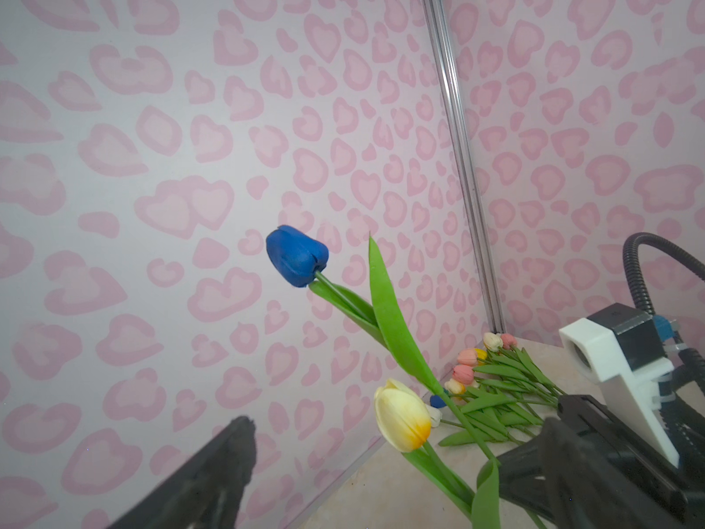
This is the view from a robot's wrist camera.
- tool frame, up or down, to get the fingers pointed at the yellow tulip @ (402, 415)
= down
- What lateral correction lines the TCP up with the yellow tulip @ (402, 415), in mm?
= 8 right
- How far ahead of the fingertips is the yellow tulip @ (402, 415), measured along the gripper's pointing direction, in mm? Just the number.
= 66
